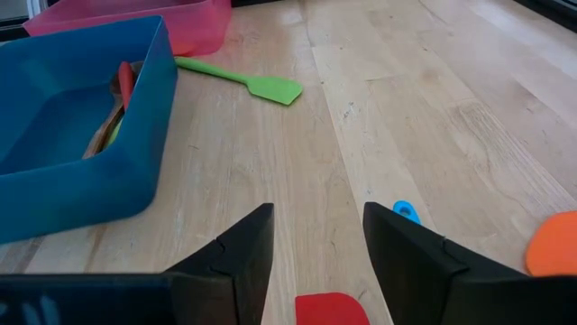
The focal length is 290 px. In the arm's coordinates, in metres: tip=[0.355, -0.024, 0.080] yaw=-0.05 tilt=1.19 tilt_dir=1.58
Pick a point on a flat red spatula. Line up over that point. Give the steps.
Flat red spatula: pixel (330, 310)
Going straight down, the gripper lands at: (328, 302)
Gap right in the picture ~ 0.001 m
Gap up in the picture ~ -0.004 m
Picture right, in the arm's axes = (cos(yaw), sin(yaw)) = (cos(-0.05), sin(-0.05)) = (0.999, -0.050)
Picture up, in the arm's axes = (-sin(yaw), cos(yaw)) = (0.050, 0.999)
Move = gap right * picture right + gap up * picture up = 0.001 * (0.999, -0.050) + (-0.004) * (0.050, 0.999) = (0.001, -0.004) m
New position = tip + move = (0.355, -0.024) + (0.001, -0.004) = (0.356, -0.028) m
Length of the move = sqrt(0.001**2 + (-0.004)**2) = 0.004 m
Lined up to begin with (within 0.02 m)? 0.004 < 0.02, so yes
